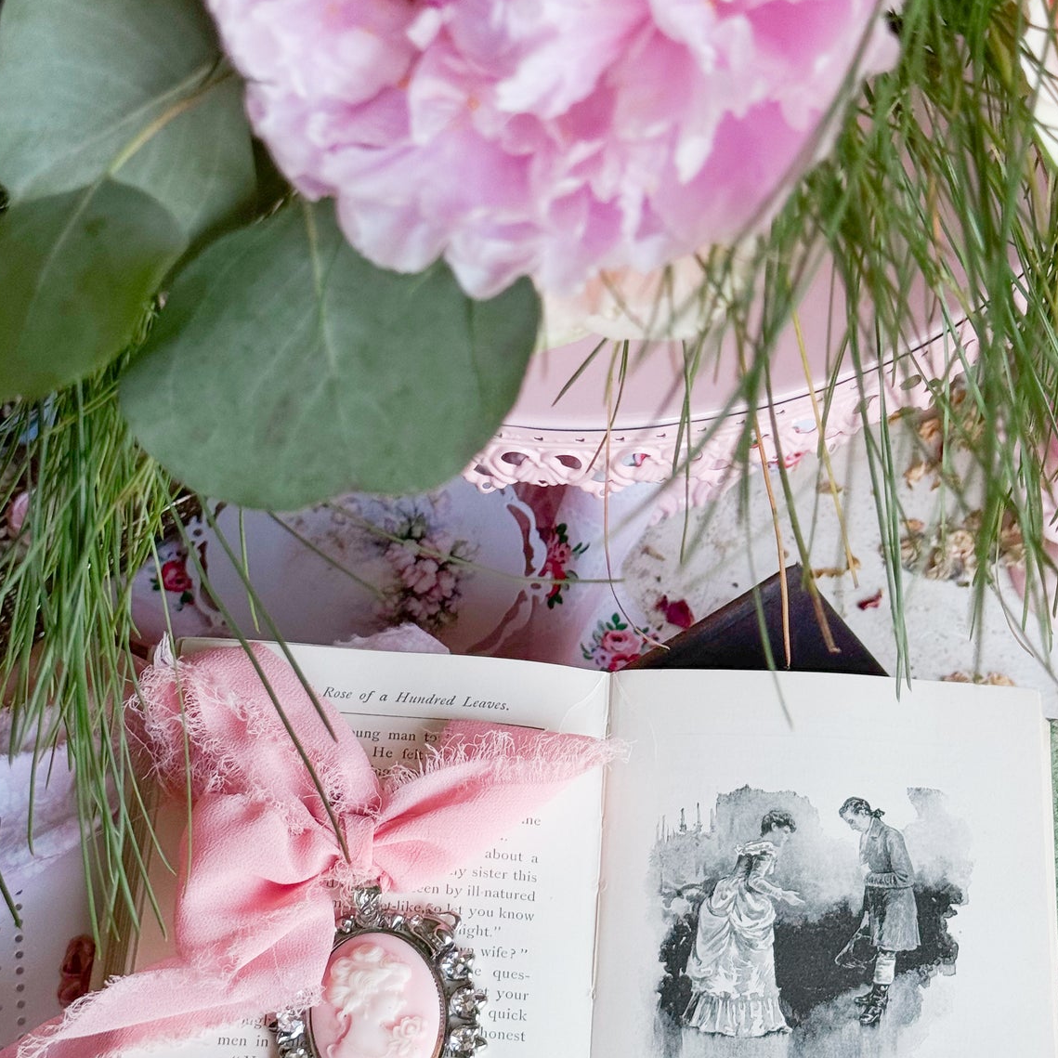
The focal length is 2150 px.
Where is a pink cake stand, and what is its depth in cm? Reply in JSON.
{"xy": [653, 399], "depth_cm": 49.1}
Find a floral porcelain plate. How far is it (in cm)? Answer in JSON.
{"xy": [359, 571], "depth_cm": 64.1}
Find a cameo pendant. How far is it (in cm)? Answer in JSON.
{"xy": [385, 1023], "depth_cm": 52.4}
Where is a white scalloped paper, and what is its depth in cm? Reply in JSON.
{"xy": [10, 1021], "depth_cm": 55.5}
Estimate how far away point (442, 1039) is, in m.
0.53
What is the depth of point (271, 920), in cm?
51.7
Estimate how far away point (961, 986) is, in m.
0.54
